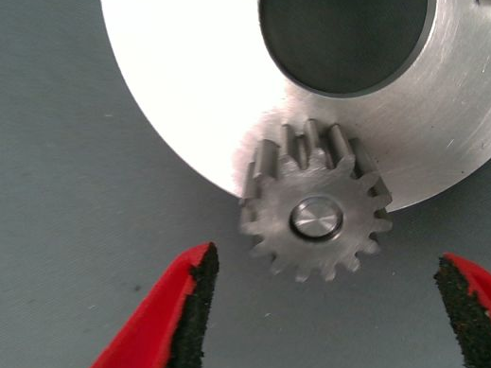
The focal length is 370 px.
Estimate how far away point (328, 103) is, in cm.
11.3
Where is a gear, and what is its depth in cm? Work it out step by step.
Position in the image: (316, 200)
Edge pixels: (242, 201), (390, 201)
Apparent size = 390 - 242 = 148 px
Actual size: about 3.9 cm
Depth = focal length * actual size / apparent size = 370 * 3.9 / 148 = 9.8 cm
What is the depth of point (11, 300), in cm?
15.0
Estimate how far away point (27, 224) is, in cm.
13.5
